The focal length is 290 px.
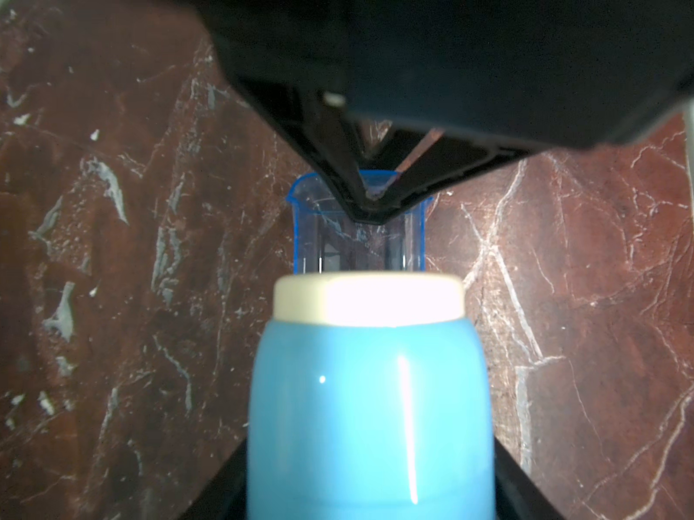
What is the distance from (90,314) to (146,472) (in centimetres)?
7.4

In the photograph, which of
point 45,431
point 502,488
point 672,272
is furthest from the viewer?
point 45,431

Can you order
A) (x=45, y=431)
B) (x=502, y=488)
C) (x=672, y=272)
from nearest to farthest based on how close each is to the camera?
(x=502, y=488) < (x=672, y=272) < (x=45, y=431)

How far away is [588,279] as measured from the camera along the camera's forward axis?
0.423 ft

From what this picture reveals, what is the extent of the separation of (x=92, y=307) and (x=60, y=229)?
1.61 inches

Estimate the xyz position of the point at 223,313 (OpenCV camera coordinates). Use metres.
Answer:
(-0.058, 0.024, 0.144)

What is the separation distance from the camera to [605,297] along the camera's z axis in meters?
0.128

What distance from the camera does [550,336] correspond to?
128 millimetres

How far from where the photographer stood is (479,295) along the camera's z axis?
0.133 meters

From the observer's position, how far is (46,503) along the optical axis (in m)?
0.143

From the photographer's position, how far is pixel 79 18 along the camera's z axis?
16.7 cm

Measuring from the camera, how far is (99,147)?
6.25 inches

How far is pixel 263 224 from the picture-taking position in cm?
14.6

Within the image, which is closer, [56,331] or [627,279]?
[627,279]

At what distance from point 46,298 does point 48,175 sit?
0.191 ft

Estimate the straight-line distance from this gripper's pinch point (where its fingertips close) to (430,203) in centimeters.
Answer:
9.4

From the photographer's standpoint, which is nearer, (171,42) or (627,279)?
(627,279)

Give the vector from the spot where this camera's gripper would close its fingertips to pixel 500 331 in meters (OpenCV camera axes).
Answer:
(0.064, -0.019, 0.035)

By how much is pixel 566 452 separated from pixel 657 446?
0.041 m

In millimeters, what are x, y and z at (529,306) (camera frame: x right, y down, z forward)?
(86, 20, 130)

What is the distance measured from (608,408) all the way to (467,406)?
12.4 cm

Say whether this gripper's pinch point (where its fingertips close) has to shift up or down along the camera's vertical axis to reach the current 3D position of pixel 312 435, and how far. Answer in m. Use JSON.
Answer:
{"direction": "up", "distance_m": 0.021}

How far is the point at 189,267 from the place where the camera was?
148 millimetres

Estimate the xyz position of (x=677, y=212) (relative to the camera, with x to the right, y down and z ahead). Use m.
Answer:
(0.159, -0.022, 0.128)

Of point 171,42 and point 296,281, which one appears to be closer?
point 296,281

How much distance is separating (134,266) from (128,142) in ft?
0.197

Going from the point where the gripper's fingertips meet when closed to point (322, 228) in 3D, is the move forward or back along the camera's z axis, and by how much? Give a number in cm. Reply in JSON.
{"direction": "forward", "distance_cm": 4.5}
